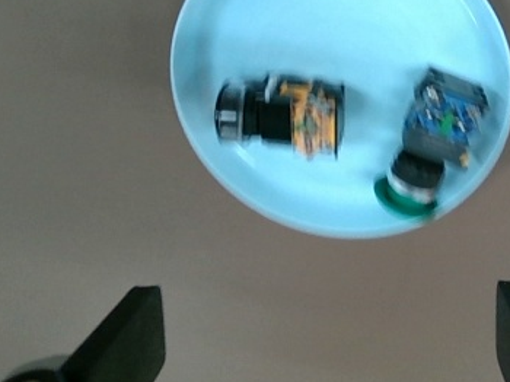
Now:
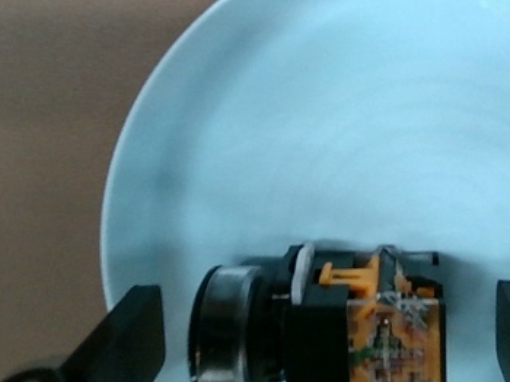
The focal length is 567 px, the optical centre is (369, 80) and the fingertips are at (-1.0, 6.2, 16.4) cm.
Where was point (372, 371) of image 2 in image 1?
[302, 135]
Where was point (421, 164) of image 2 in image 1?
[338, 34]
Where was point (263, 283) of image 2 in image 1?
[250, 92]
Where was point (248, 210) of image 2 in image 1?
[247, 51]
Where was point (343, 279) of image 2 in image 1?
[291, 91]
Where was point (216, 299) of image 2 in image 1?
[228, 98]
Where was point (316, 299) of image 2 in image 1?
[276, 101]
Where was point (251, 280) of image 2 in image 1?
[245, 91]
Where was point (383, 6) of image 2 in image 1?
out of view
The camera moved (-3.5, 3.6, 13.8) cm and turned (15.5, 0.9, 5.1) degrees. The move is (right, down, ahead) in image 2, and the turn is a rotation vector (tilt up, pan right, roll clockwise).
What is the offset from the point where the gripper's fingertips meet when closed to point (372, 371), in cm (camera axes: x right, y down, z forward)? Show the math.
Match in image 1: (302, 135)
Lens distortion: small
Corrected for the turn = (302, 135) rotated by (-15.5, -0.9, -5.1) degrees = (301, 305)
Parallax in x = 301 − 372 = -71 px
Pixels from centre = 301 − 369 = -68 px
Depth = (focal length × move right − pixels from centre × move ahead) ÷ parallax = (567 × (-3.5) − (-68) × 13.8) ÷ (-71) = (-1984.5 − (-938.4)) ÷ (-71) = -1046.1 ÷ (-71) = 14.7 cm
Right of the camera = (x − centre x) × depth ÷ focal length = (372 − 369) × 14.7 ÷ 567 = 0.1 cm
Down from the camera = (y − centre y) × depth ÷ focal length = (371 − 80) × 14.7 ÷ 567 = 7.5 cm
Offset = (right, down, depth) − fingertips = (0.1, 7.5, 14.7) − (-1.0, 6.2, 16.4) = (1.1, 1.3, -1.7) cm
Between the fingers? maybe
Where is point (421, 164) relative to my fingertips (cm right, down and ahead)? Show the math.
Match in image 1: (338, 34)
Lens distortion: small
Corrected for the turn = (338, 34) rotated by (-15.5, -0.9, -5.1) degrees = (331, 192)
Parallax in x = 331 − 421 = -90 px
Pixels from centre = 331 − 369 = -38 px
Depth = (focal length × move right − pixels from centre × move ahead) ÷ parallax = (567 × (-3.5) − (-38) × 13.8) ÷ (-90) = (-1984.5 − (-524.4)) ÷ (-90) = -1460.1 ÷ (-90) = 16.2 cm
Right of the camera = (x − centre x) × depth ÷ focal length = (421 − 369) × 16.2 ÷ 567 = 1.5 cm
Down from the camera = (y − centre y) × depth ÷ focal length = (164 − 80) × 16.2 ÷ 567 = 2.4 cm
Offset = (right, down, depth) − fingertips = (1.5, 2.4, 16.2) − (-1.0, 6.2, 16.4) = (2.5, -3.8, -0.2) cm
Between the fingers? no
